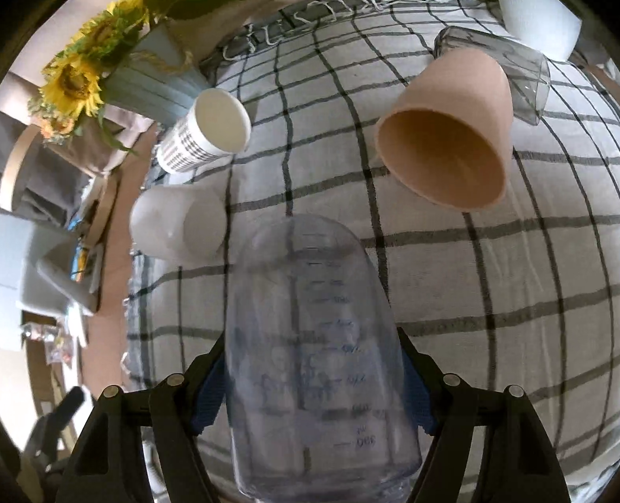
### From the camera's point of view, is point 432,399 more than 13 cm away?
Nope.

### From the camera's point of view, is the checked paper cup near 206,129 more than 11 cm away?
Yep.

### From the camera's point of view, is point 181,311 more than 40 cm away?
Nope.

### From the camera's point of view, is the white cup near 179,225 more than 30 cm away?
Nope.

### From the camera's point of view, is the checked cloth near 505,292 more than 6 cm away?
Yep.

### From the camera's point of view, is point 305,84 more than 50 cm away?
Nope.

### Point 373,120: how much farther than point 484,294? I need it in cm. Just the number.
6

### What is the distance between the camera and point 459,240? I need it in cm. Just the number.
12

